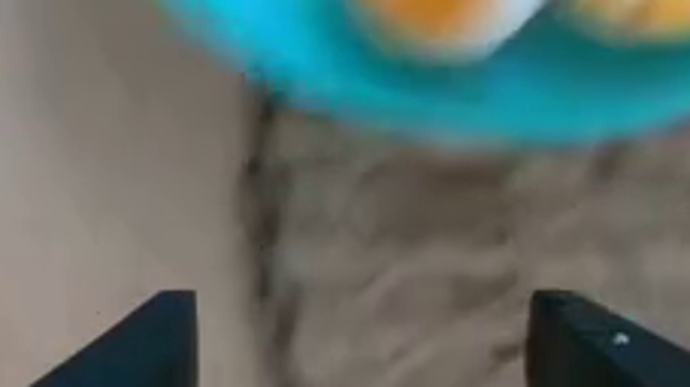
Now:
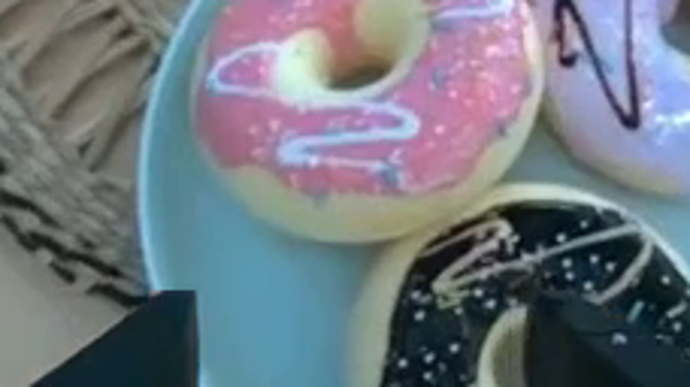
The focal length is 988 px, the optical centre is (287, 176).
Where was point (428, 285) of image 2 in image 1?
out of view
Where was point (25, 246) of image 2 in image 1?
out of view
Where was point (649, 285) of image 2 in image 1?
out of view
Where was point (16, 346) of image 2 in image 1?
out of view
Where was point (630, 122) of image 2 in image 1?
out of view
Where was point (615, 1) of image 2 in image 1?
out of view
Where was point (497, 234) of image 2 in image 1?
out of view
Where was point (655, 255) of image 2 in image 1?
out of view
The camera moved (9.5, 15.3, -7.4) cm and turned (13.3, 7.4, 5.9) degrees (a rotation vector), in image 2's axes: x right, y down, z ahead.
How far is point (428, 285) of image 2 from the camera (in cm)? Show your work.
Same point in image 1: out of view, so can't triangulate
Depth ≈ 21.2 cm
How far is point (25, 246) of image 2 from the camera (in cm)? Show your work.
Same point in image 1: out of view, so can't triangulate
Depth ≈ 25.8 cm
